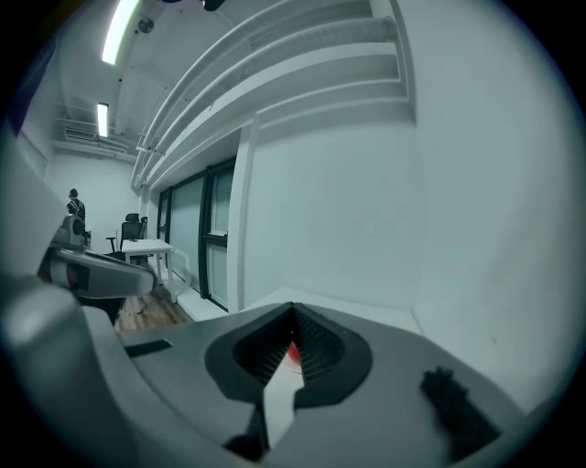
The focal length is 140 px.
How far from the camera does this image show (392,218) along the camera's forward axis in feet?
1.567

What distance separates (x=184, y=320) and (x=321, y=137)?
205.3 centimetres

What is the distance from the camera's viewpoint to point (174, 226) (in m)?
2.206

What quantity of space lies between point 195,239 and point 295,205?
1796mm

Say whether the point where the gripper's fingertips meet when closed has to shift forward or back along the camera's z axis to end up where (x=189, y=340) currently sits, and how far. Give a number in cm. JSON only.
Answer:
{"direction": "back", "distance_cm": 6.3}

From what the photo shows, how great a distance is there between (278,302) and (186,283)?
2.236 meters

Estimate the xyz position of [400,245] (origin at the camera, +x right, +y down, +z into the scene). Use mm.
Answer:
(414, 43, 463)

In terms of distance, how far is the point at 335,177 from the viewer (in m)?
0.582

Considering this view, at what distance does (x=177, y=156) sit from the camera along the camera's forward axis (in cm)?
149.9

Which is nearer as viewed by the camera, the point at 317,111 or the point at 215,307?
the point at 317,111

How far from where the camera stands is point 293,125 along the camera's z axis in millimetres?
682

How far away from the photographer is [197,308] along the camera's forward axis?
133.4cm

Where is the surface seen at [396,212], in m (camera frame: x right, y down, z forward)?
(0.399, -0.087, 0.471)

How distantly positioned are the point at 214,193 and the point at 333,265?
1.614 metres

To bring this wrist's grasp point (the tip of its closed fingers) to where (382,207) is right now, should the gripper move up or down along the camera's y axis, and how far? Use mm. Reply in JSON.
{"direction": "up", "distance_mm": 159}

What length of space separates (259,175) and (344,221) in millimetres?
568

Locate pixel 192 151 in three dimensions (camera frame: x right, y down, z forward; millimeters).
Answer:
(-1164, -951, 1222)

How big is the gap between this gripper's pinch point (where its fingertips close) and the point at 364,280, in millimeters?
533

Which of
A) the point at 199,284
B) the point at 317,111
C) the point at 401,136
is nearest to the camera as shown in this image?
the point at 401,136

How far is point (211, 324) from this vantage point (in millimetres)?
61

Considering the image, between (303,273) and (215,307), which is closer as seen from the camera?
(303,273)

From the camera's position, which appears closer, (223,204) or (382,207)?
(382,207)

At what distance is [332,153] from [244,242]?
71.1cm

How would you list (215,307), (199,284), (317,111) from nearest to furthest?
(317,111), (215,307), (199,284)

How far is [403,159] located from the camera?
1.460 ft

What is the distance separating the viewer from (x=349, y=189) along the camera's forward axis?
1.823 feet

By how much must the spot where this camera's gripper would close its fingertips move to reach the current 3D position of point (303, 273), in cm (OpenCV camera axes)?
(4.9, 13.8, 54.7)
